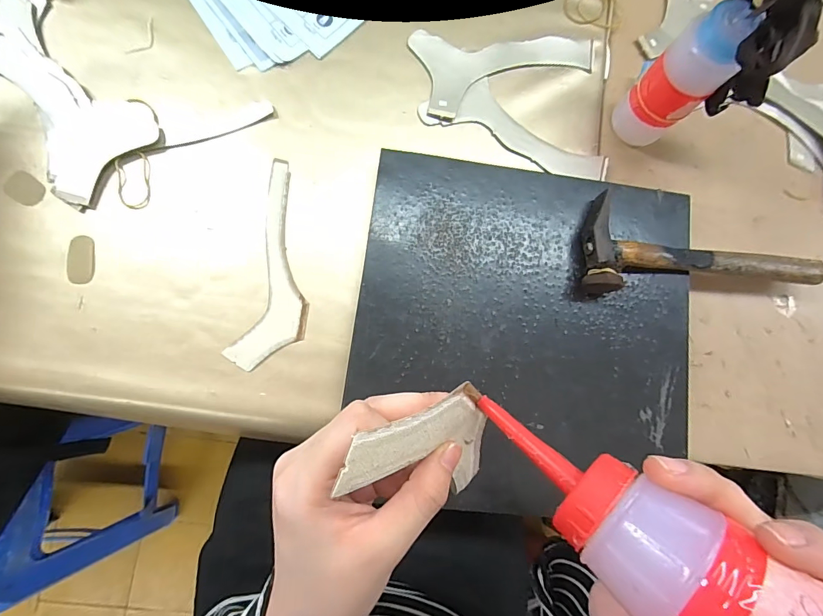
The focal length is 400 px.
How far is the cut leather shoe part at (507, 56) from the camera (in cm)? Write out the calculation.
Endpoints: (407, 47), (594, 55)
Actual span ≈ 18.9 cm
Span in the image = √((594 − 407)² + (55 − 47)²) = 187 px
Depth = focal length × actual span / span in the image = 400 × 18.9 / 187 = 40.4 cm
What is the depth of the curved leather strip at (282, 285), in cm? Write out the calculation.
Endpoints: (286, 161), (233, 364)
Actual span ≈ 18.8 cm
Span in the image = √((286 − 233)² + (364 − 161)²) = 210 px
Depth = focal length × actual span / span in the image = 400 × 18.8 / 210 = 35.8 cm
